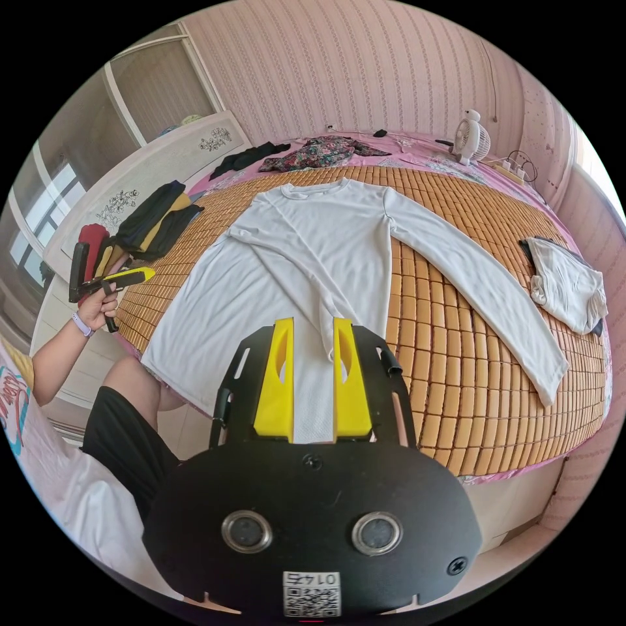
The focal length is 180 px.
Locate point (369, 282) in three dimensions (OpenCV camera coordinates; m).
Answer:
(0.097, -0.063, 0.297)

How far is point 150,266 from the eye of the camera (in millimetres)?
578

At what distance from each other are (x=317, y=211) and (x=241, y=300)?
306 millimetres

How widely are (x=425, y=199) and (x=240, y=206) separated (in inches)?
24.23

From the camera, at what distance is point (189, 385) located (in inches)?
10.99

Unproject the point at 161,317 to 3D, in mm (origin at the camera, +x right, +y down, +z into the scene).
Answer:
(-395, -4, 388)

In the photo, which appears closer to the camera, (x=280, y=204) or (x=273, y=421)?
(x=273, y=421)

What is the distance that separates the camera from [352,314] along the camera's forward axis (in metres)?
0.28

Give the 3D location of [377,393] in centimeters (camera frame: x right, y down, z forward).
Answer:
(2.7, 3.0, 6.9)

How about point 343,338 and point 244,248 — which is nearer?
point 343,338

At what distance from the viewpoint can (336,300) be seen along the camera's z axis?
0.29 m

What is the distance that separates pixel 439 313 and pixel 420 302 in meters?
0.04

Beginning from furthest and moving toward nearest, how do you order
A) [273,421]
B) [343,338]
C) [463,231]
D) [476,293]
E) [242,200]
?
1. [242,200]
2. [463,231]
3. [476,293]
4. [343,338]
5. [273,421]

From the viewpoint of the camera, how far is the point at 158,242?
0.53 m

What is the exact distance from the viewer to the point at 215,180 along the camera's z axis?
3.237ft

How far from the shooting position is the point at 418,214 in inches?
14.07

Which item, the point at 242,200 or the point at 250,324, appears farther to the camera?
the point at 242,200

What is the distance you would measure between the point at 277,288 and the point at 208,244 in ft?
1.16

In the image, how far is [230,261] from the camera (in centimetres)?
41.0

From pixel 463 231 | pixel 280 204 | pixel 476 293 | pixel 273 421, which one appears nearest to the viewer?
pixel 273 421

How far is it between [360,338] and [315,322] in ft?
0.62

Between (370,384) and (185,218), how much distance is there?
0.91m

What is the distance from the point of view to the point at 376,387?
72 mm
